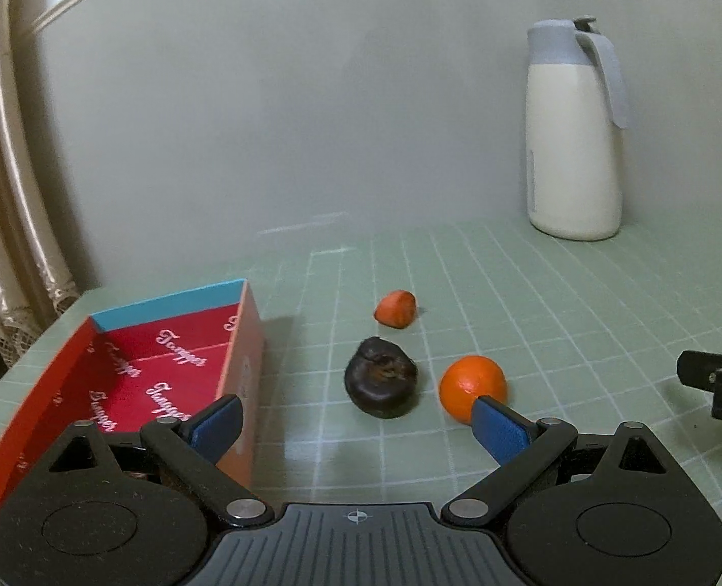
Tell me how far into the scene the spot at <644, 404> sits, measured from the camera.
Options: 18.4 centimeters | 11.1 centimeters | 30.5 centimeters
18.4 centimeters

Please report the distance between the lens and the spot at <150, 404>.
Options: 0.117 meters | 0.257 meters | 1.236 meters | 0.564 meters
0.257 meters

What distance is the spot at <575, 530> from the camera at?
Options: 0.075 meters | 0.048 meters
0.048 meters

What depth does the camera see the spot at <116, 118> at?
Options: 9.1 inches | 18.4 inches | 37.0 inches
18.4 inches

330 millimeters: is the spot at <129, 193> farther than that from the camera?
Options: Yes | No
Yes

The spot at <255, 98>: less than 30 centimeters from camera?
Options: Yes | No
No

